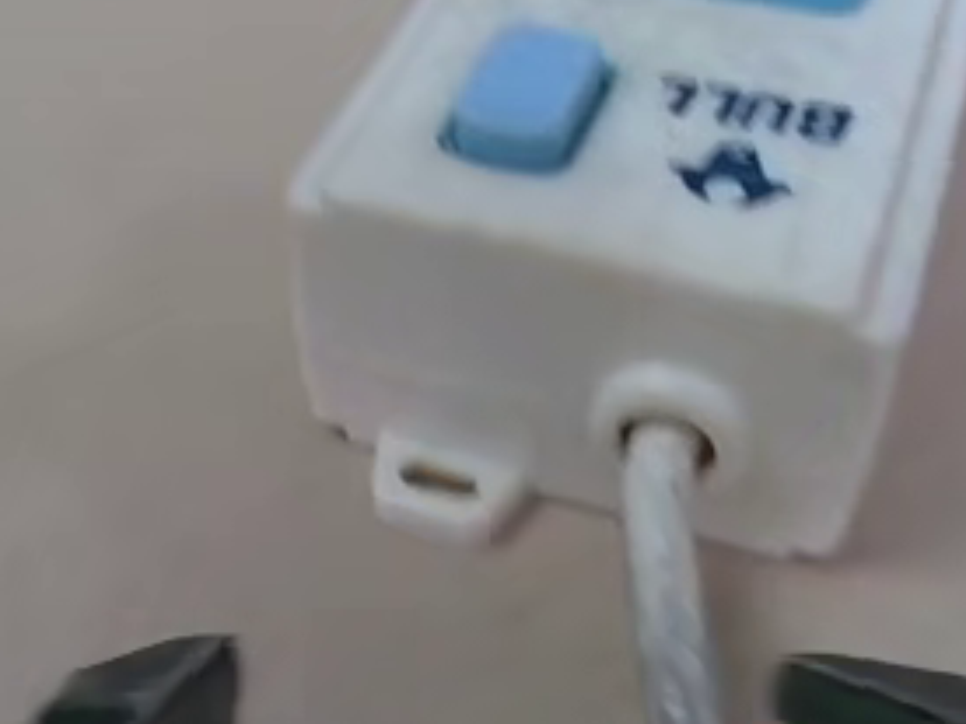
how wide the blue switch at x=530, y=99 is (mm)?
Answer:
12 mm.
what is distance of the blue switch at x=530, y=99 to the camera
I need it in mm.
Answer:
129 mm.
